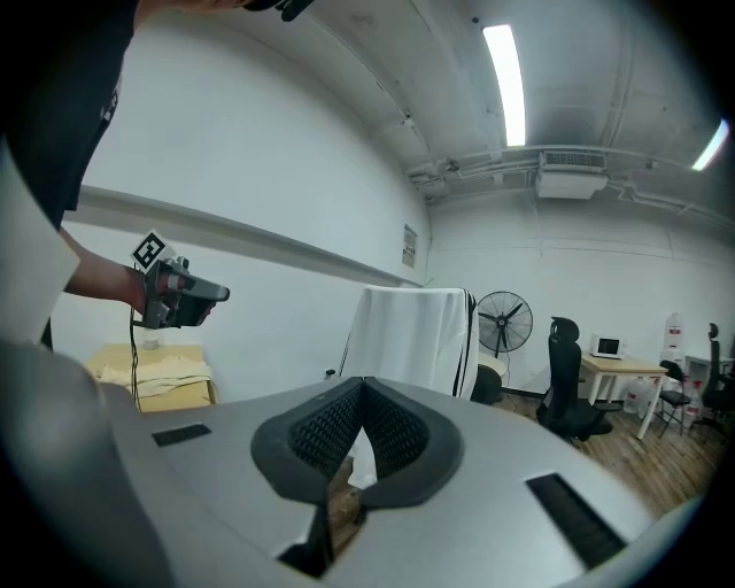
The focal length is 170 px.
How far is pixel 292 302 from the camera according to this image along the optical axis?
1.294 meters

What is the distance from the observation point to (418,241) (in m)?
2.691

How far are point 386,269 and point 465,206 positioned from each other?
80.57 inches

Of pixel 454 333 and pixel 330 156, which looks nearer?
pixel 454 333

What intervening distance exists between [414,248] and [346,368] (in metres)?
2.422

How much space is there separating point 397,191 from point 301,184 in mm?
1498

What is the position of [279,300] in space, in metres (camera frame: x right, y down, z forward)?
(-0.648, 0.056, 1.213)

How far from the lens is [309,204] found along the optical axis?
118.3 cm

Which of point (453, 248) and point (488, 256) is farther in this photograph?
point (453, 248)

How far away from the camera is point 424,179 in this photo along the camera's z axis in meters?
2.401

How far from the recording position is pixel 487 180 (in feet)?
7.510

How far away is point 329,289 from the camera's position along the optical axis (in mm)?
1568

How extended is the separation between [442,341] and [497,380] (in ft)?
0.734

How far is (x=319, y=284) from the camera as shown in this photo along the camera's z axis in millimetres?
1487

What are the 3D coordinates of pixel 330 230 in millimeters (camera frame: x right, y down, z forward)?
(-297, -507, 1348)

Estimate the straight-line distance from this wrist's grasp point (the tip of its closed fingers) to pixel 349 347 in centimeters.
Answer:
42.5

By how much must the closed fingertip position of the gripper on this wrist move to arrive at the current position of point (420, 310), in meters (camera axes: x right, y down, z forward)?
(0.127, -0.013, 0.267)

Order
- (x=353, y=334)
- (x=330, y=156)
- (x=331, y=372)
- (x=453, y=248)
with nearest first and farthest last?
(x=353, y=334) < (x=330, y=156) < (x=331, y=372) < (x=453, y=248)

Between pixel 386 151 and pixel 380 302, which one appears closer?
pixel 380 302

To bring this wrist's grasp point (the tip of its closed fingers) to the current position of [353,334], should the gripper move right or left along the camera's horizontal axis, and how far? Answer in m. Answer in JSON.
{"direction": "left", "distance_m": 0.034}

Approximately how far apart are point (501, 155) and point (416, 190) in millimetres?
1402

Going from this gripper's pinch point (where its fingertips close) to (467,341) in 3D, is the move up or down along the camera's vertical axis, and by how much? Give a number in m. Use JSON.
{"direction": "down", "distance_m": 0.057}

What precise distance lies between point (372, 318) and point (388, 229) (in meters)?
1.773

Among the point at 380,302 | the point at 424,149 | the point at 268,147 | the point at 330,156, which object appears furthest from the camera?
the point at 424,149

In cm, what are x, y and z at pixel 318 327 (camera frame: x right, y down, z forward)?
(-42.7, 31.2, 149.5)

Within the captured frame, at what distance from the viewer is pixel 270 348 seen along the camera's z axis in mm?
1162

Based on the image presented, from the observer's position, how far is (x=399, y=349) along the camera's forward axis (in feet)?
1.232
